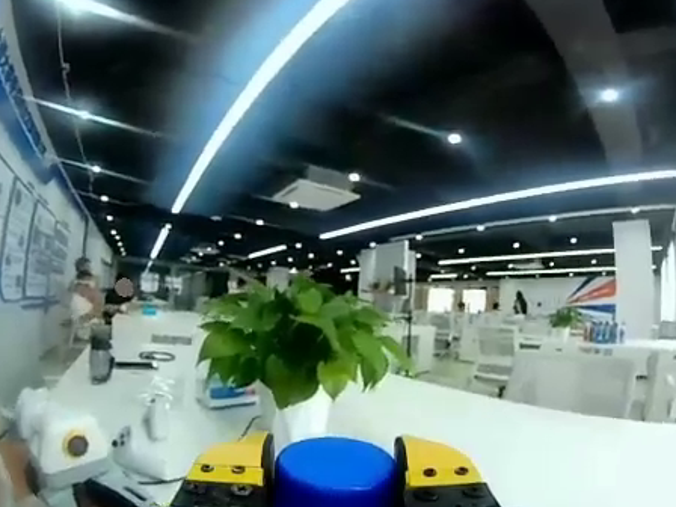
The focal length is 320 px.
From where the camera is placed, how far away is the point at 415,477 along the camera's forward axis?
0.227 feet

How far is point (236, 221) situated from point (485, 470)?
527.5 cm

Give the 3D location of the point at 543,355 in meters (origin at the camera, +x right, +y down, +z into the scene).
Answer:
(0.672, 0.315, 0.843)

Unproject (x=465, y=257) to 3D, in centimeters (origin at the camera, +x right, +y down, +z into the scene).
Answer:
(211.3, 3.5, 501.5)

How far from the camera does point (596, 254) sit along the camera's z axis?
4089 mm

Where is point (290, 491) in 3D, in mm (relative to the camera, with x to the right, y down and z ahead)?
(-14, 70, 75)

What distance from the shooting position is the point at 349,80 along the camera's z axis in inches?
96.99

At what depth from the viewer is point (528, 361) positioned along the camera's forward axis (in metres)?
0.877

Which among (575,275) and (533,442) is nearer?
(533,442)

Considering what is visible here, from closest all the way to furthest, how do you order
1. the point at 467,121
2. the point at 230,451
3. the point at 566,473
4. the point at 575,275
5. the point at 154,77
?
the point at 230,451 < the point at 566,473 < the point at 154,77 < the point at 467,121 < the point at 575,275

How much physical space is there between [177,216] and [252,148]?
2.533 m

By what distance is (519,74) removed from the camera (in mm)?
1999

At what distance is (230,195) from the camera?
15.044ft

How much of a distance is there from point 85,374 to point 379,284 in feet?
14.002

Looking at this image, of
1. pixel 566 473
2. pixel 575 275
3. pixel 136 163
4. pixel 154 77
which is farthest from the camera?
pixel 575 275

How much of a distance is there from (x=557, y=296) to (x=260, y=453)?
5590 millimetres

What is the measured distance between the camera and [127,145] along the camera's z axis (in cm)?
322.6

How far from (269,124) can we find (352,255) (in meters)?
2.662

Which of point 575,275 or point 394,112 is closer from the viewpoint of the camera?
point 394,112

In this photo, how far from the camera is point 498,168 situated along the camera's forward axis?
3.296 meters

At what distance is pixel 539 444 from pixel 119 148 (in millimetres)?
4612

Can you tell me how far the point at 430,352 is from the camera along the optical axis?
13.892 feet

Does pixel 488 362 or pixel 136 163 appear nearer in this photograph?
pixel 488 362
